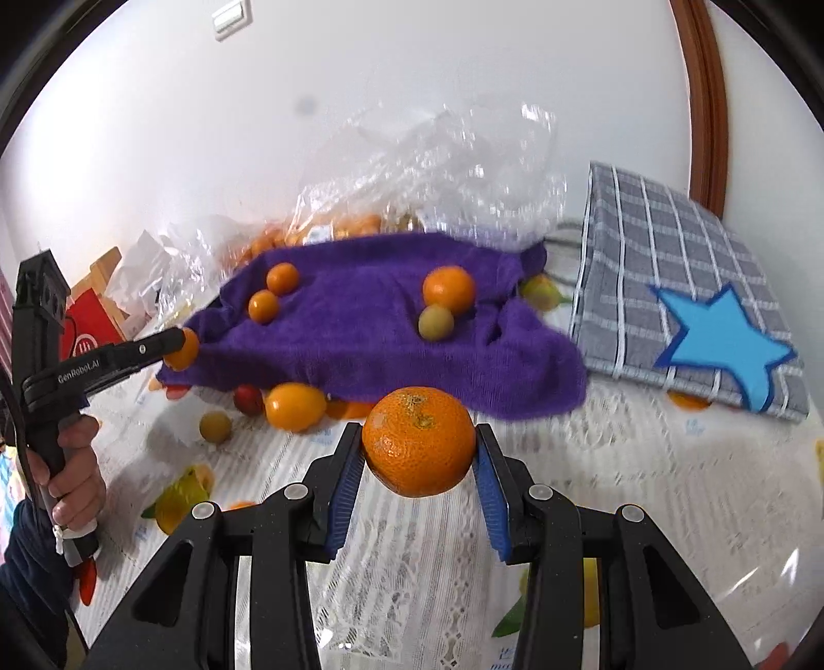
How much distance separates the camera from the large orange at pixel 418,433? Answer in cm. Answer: 10.1cm
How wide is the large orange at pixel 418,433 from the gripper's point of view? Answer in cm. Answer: 3.9cm
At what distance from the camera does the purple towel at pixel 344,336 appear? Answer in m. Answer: 0.269m
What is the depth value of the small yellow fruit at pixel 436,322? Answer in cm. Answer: 23.3cm
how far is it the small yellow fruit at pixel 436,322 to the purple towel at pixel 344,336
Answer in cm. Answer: 8.5cm
